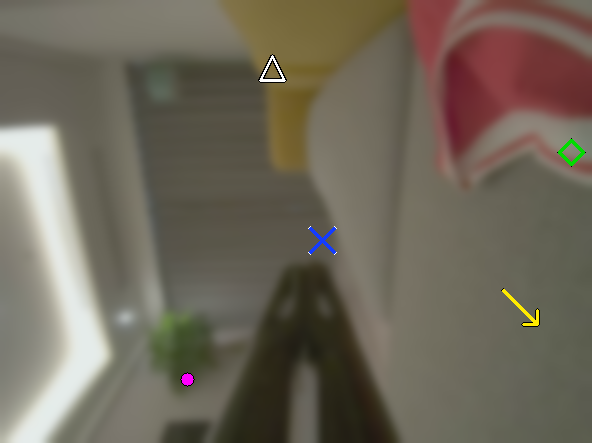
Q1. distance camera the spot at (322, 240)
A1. 393 centimeters.

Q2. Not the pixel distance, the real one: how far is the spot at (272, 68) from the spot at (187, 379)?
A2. Best guess: 298 centimeters.

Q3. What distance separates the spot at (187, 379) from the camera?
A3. Looks like 335 centimeters.

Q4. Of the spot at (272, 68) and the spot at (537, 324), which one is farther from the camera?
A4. The spot at (272, 68), I'd say.

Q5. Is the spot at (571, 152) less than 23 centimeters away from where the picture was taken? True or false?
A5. true

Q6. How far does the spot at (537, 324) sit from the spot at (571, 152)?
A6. Close to 9 centimeters.

